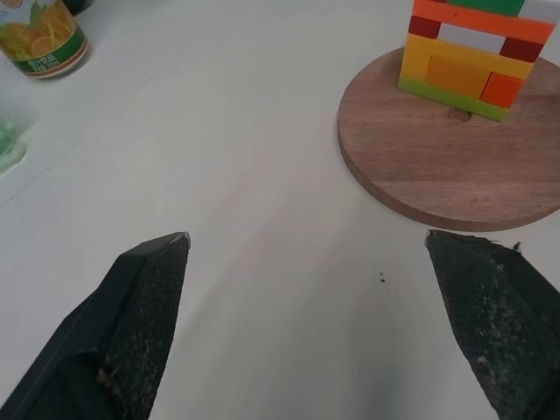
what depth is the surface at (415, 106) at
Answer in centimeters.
21.3

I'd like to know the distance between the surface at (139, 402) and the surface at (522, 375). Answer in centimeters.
7.3

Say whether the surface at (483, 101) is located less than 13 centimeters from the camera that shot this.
No

